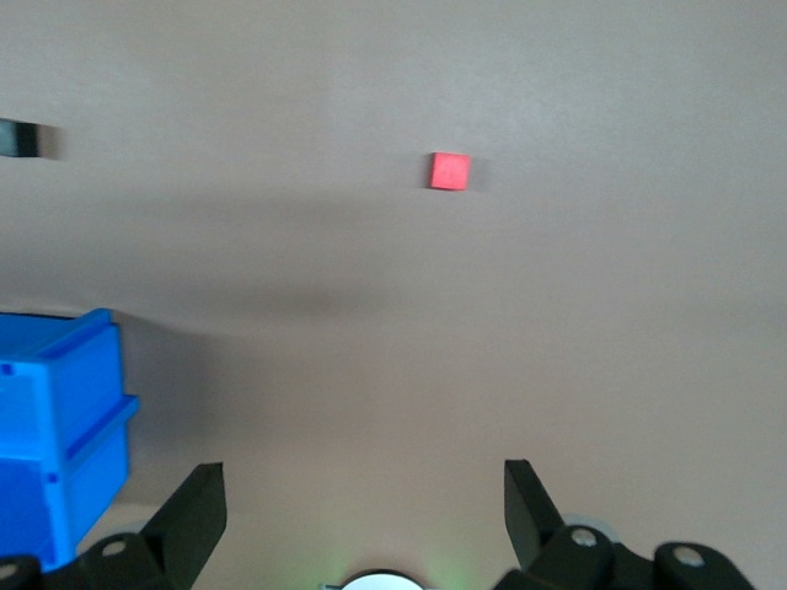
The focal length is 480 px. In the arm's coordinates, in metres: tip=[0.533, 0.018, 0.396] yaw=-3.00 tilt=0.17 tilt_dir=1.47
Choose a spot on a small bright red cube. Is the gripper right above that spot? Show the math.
Small bright red cube: pixel (451, 166)
Spot straight below the gripper: (397, 253)
Error right in the image ≈ 0.057 m
Error up in the image ≈ 0.097 m
Image right, in the arm's axes = (cos(yaw), sin(yaw)) = (cos(-3.00), sin(-3.00)) = (-0.990, -0.141)
Image up, in the arm's axes = (-sin(yaw), cos(yaw)) = (0.141, -0.990)
Move = error right · image right + error up · image up = 0.057 · (-0.990, -0.141) + 0.097 · (0.141, -0.990) = (-0.043, -0.104) m
New position = tip + move = (0.533, 0.018) + (-0.043, -0.104) = (0.490, -0.086) m
Distance to move = √((-0.043)² + (-0.104)²) = 0.113 m
Lined up (within 0.02 m)? 0.113 ≥ 0.02, so no
